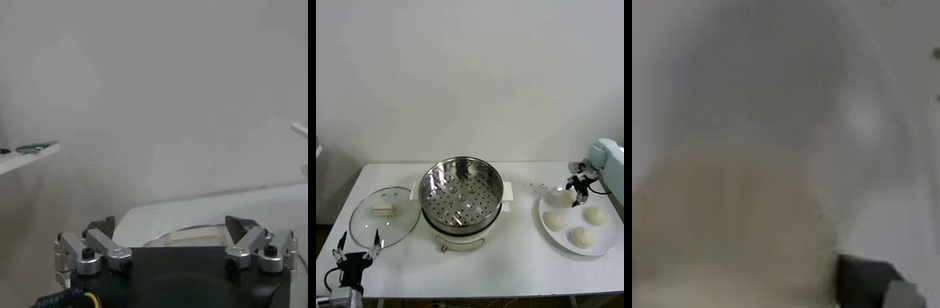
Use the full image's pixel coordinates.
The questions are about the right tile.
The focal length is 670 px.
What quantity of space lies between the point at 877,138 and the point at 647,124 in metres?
0.100

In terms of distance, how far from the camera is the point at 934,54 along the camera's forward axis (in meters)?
0.304

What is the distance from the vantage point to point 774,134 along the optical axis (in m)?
0.286

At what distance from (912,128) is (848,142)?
0.030 m

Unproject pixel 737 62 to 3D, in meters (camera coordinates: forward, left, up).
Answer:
(0.279, 0.021, 0.038)

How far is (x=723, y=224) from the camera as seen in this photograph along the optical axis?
0.226 metres

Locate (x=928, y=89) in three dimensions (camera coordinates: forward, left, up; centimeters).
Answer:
(30.5, -6.1, 2.9)

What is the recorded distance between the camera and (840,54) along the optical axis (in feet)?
0.956

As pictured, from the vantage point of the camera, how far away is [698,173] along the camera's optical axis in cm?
22.8

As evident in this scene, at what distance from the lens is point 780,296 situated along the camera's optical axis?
0.738 feet

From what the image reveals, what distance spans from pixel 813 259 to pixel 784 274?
0.011m

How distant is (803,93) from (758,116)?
2.2cm

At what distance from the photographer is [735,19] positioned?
0.904 feet

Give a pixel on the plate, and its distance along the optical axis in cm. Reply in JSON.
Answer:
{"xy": [746, 37], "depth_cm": 27.8}

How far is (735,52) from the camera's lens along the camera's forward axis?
278 millimetres
